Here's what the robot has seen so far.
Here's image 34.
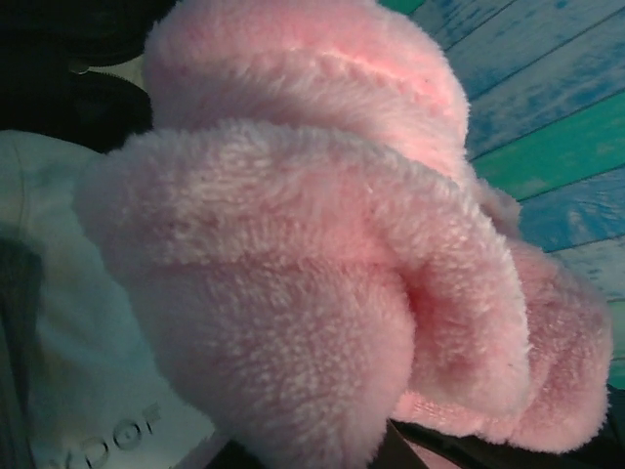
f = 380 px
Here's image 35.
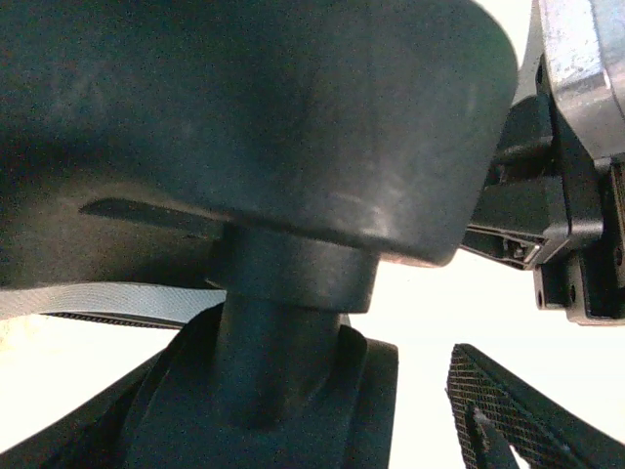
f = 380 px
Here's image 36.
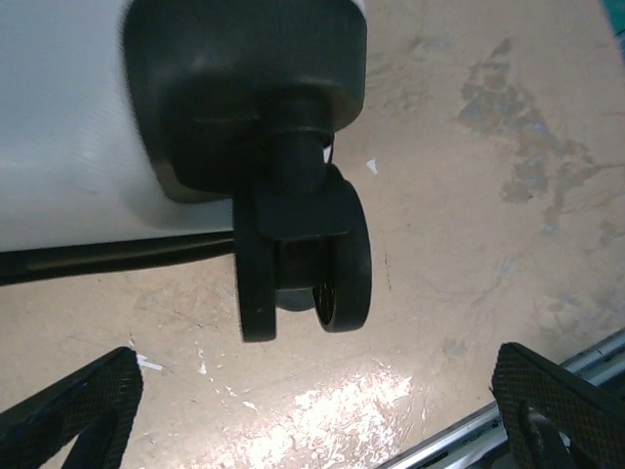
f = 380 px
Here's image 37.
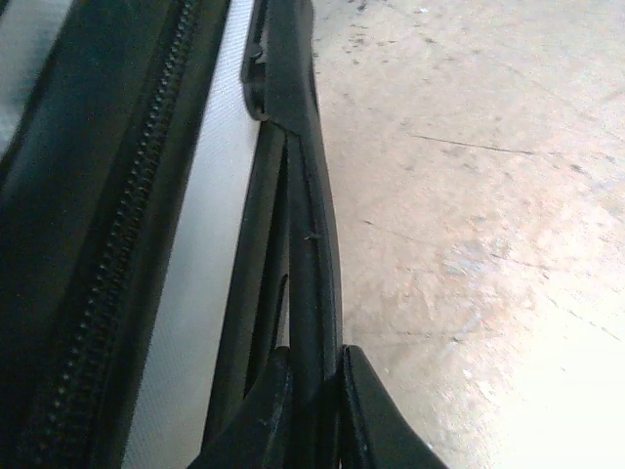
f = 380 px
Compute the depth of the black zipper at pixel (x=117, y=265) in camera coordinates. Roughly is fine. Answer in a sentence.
The distance between the lens and the black zipper at pixel (x=117, y=265) is 10 centimetres.
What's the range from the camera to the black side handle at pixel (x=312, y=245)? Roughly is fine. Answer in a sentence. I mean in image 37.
The camera sees the black side handle at pixel (x=312, y=245) at a depth of 9 centimetres.
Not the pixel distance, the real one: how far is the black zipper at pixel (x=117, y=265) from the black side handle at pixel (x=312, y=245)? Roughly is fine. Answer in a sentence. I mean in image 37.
The distance from the black zipper at pixel (x=117, y=265) to the black side handle at pixel (x=312, y=245) is 5 centimetres.
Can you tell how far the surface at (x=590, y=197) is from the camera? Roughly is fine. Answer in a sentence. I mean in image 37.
The camera is separated from the surface at (x=590, y=197) by 15 centimetres.
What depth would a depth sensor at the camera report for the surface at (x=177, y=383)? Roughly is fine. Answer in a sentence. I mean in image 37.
Along the camera's viewing axis, the surface at (x=177, y=383) is 11 centimetres out.
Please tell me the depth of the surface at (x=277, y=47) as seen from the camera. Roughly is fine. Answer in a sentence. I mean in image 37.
The z-distance from the camera to the surface at (x=277, y=47) is 11 centimetres.
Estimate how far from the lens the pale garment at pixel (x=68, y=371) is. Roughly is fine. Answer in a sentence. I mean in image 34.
As far as I can tell, the pale garment at pixel (x=68, y=371) is 20 centimetres from the camera.
